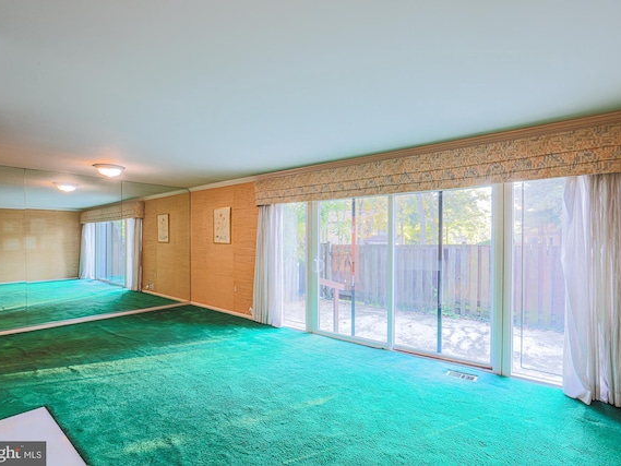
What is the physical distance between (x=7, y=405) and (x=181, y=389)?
1342 mm

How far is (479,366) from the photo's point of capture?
3.50 metres

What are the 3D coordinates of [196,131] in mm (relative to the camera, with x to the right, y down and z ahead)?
(-1116, -1000, 3266)

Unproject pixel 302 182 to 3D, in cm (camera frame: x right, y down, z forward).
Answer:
(-11, -73, 477)

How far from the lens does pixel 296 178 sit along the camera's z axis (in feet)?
15.9

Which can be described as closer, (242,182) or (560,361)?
(560,361)

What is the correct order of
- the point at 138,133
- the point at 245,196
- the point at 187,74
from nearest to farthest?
1. the point at 187,74
2. the point at 138,133
3. the point at 245,196

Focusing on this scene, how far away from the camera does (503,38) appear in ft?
5.45

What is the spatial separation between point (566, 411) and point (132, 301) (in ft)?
22.0

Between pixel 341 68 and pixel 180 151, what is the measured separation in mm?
2654

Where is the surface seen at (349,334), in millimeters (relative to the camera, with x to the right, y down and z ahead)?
(551, 1418, 4572)

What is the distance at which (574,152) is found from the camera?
2.74 meters

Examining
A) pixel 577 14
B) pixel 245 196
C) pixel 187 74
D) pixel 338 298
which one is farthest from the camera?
pixel 245 196

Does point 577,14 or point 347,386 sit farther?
point 347,386

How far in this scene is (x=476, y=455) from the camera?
2.09m

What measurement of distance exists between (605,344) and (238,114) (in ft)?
11.9

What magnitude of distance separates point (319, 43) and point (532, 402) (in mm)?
3229

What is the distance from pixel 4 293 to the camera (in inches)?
201

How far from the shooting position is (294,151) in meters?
3.97

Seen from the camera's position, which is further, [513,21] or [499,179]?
[499,179]

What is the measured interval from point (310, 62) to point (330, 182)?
2.56m

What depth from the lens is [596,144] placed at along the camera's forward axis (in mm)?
2653

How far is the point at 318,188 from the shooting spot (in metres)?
4.60
